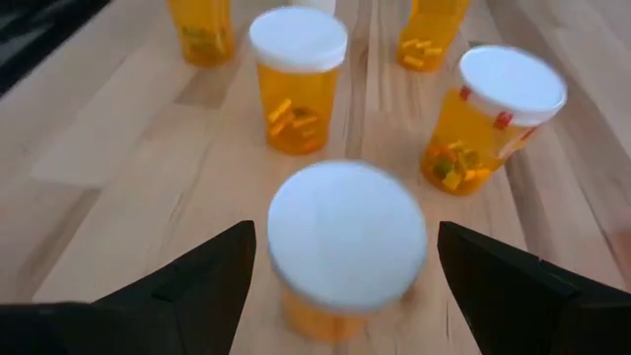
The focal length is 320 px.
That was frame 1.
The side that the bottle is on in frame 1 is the right.
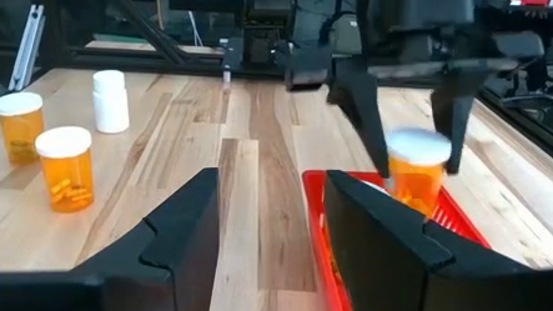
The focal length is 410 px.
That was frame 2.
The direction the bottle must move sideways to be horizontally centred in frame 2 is right.
